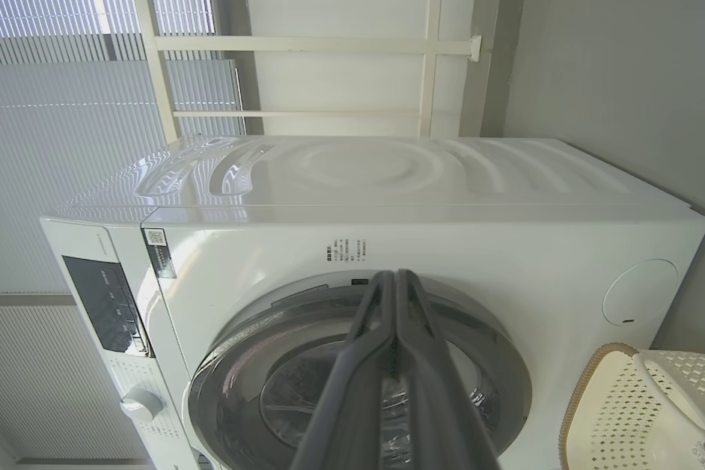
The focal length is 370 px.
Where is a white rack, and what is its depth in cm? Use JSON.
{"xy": [429, 47], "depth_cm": 90.1}
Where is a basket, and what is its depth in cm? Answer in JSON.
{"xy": [641, 438], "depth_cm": 52.5}
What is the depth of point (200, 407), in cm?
44.8
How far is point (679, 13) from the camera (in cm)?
45.8
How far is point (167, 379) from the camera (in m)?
0.48
